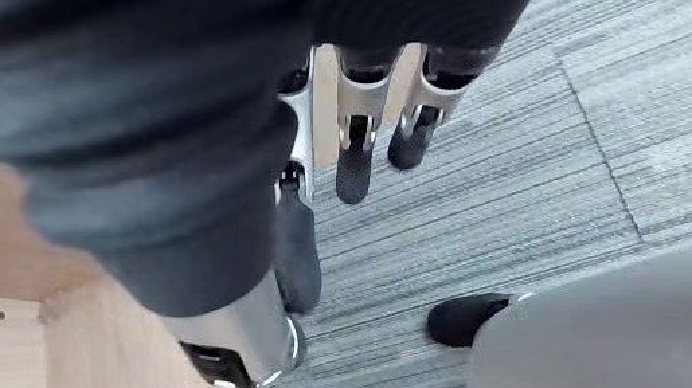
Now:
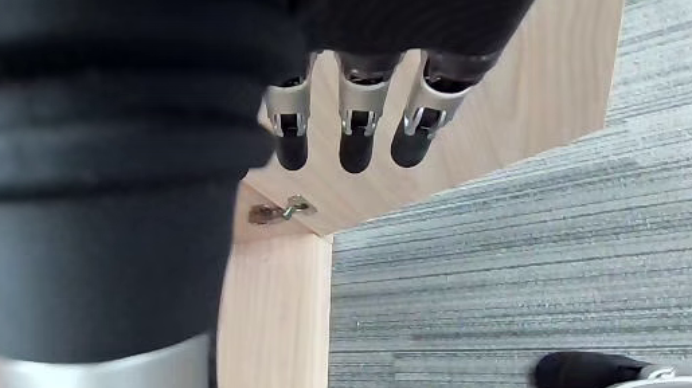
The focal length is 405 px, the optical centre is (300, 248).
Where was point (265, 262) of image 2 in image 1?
hidden
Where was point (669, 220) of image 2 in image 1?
[506, 167]
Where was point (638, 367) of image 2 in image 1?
[506, 299]
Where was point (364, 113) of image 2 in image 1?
on the gripper
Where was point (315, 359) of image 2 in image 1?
hidden
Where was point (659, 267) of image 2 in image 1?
[505, 210]
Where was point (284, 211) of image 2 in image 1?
hidden
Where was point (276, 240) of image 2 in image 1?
hidden
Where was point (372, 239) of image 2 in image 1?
hidden
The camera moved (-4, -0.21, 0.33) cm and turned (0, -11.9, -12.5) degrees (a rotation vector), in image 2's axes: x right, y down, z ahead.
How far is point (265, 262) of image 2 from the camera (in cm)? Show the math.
Match in image 1: hidden, so can't triangulate
Depth ~ 74.8 cm
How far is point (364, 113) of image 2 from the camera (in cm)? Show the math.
Match in image 1: it moves with the camera, so can't triangulate
Depth ~ 14.4 cm
